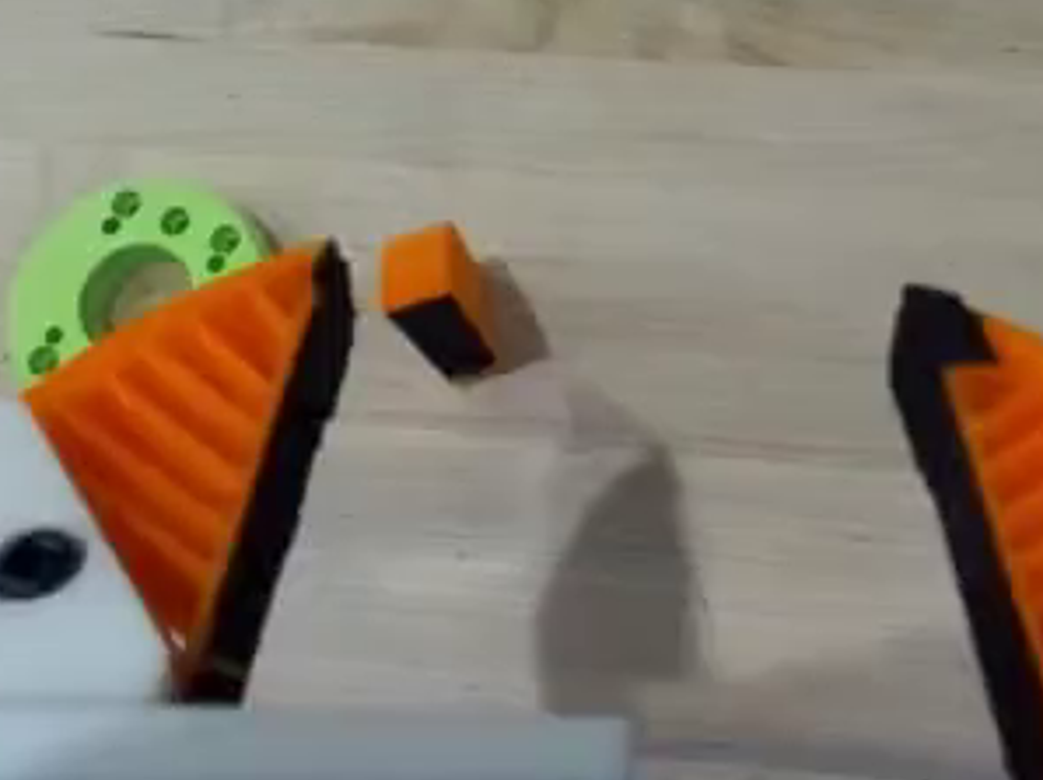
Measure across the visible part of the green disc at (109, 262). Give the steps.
Actual size: about 7.9 cm
Opposite edges: (9, 316), (225, 201)
Size in pixels = sqrt((225 - 9)^2 + (316 - 201)^2) = 245 px
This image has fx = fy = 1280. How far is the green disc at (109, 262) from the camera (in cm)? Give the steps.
Distance from the camera = focal length * actual size / size in pixels = 1280 * 7.9 / 245 = 41.3 cm
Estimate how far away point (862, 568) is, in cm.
38.7
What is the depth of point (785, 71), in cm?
44.4
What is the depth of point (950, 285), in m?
0.414
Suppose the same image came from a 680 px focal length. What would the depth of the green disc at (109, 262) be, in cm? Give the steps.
Distance from the camera = focal length * actual size / size in pixels = 680 * 7.9 / 245 = 21.9 cm
